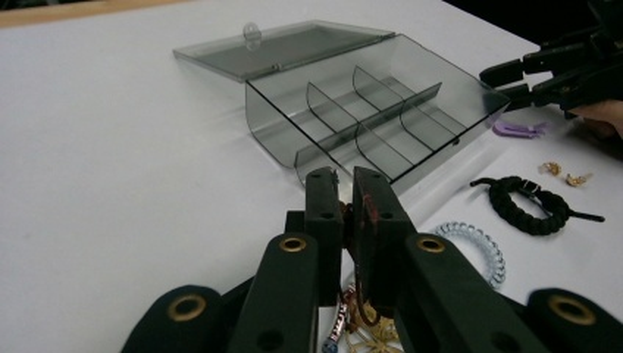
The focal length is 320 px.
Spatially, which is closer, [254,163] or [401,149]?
[254,163]

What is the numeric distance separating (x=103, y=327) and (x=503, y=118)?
36.9 cm

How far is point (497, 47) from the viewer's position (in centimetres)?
44.8

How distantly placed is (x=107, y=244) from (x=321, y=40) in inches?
11.44

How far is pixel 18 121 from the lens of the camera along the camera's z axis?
0.221 meters

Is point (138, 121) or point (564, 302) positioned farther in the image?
point (138, 121)

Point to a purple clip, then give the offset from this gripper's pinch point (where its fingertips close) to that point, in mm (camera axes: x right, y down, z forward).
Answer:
[519,130], offset (192, -53, 194)

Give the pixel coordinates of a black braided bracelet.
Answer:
[526, 203]

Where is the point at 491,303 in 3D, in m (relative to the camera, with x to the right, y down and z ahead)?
(0.030, 0.021, 0.053)

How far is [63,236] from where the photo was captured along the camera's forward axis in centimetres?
17.4

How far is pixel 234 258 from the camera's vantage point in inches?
7.16

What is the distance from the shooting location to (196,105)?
262 millimetres

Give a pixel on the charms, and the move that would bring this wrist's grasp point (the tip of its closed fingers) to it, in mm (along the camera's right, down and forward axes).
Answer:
[368, 331], offset (19, 72, 49)

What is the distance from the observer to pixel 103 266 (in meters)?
0.167

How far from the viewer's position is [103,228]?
7.10 inches

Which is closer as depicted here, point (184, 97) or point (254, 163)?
point (254, 163)

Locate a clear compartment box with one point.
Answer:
[368, 109]

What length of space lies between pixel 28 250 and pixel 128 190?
0.183 feet

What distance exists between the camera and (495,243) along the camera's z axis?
0.209 meters

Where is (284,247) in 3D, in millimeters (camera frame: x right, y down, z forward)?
(-6, 15, 70)

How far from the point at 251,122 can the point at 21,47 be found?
0.721 feet

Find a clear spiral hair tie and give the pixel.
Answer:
[481,244]
